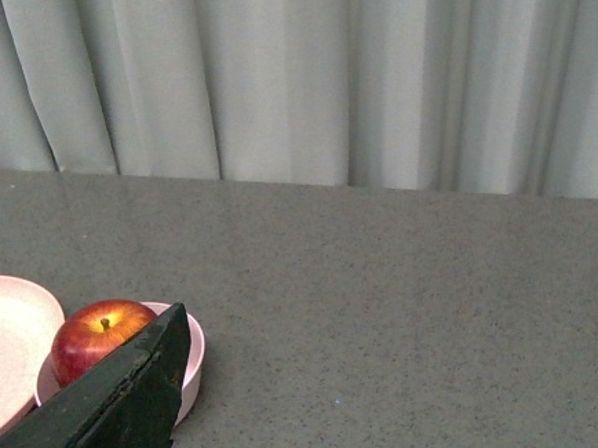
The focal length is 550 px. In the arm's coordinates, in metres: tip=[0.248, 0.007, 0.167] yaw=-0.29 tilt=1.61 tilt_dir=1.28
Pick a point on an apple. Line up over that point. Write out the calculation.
Apple: pixel (105, 324)
Where the gripper would land: below the picture
Error right in the picture ~ -0.187 m
Error up in the picture ~ 0.211 m
Picture right, in the arm's axes = (cos(yaw), sin(yaw)) = (cos(-0.29), sin(-0.29)) = (0.958, -0.286)
Picture up, in the arm's axes = (-sin(yaw), cos(yaw)) = (0.286, 0.958)
Move = error right * picture right + error up * picture up = -0.187 * (0.958, -0.286) + 0.211 * (0.286, 0.958) = (-0.119, 0.256) m
New position = tip + move = (0.248, 0.007) + (-0.119, 0.256) = (0.129, 0.263) m
Length of the move = sqrt((-0.119)**2 + 0.256**2) = 0.282 m
Lined up before moving (within 0.02 m)? 0.282 >= 0.02, so no
